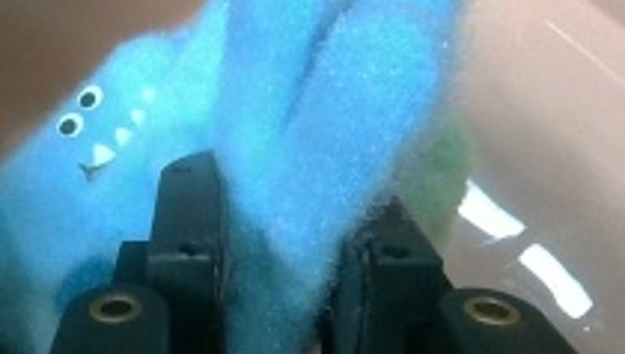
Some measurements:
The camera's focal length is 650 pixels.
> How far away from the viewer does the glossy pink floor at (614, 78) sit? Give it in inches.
7.4
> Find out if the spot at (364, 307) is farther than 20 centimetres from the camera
No.
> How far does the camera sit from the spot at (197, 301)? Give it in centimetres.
7.3
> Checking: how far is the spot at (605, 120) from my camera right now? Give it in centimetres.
18.3
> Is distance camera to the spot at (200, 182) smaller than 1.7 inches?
No.
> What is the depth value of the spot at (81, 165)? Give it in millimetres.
101
